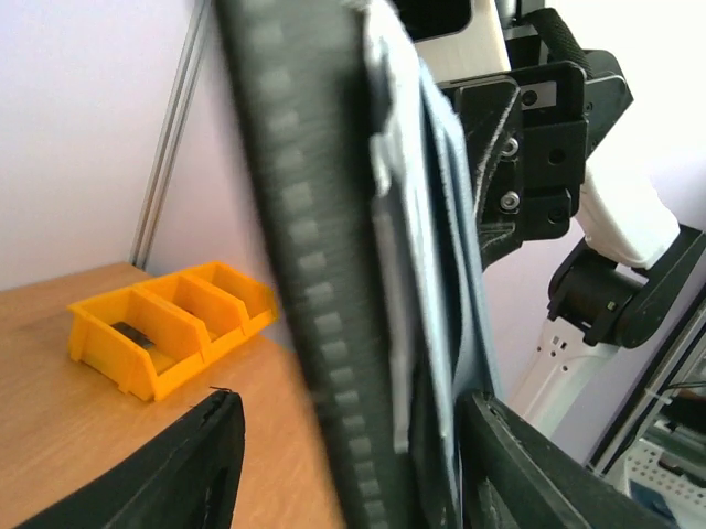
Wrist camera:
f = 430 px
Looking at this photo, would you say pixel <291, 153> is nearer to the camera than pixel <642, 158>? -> yes
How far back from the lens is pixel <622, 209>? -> about 34.6 centimetres
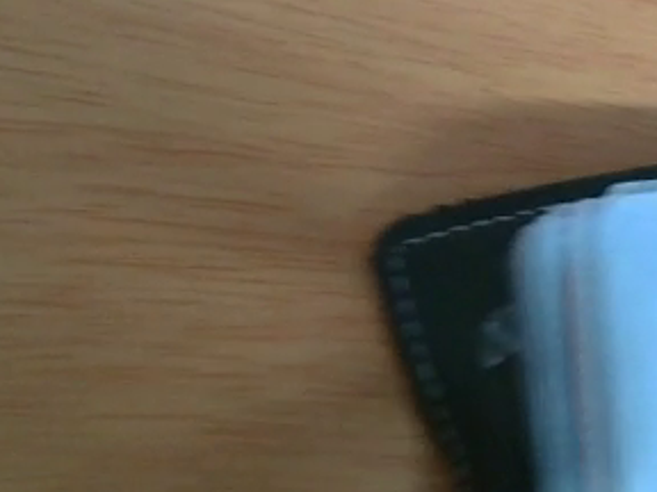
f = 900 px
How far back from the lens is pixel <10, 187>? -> about 11.1 centimetres
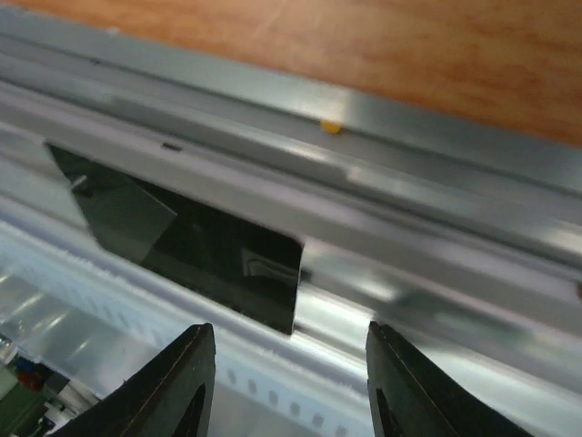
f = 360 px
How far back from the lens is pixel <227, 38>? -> about 6.2 centimetres
